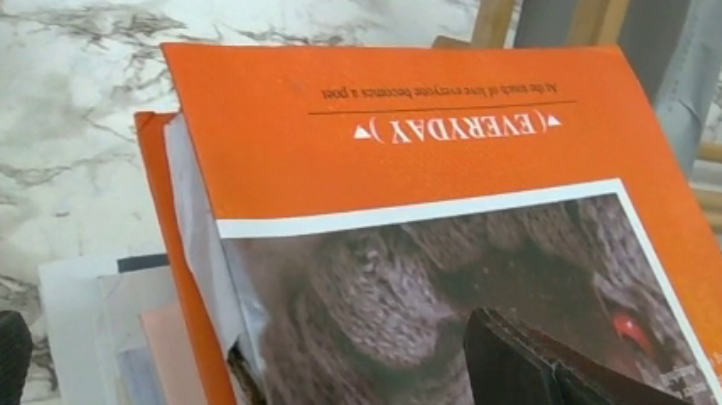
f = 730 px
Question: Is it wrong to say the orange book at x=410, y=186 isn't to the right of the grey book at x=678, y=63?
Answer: no

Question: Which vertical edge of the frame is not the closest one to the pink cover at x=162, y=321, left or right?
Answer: right

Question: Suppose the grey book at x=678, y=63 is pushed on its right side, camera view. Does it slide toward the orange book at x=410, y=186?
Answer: yes

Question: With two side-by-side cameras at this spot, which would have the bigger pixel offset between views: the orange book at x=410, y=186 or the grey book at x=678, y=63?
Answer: the orange book

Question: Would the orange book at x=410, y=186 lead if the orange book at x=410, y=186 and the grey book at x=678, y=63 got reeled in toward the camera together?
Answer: yes

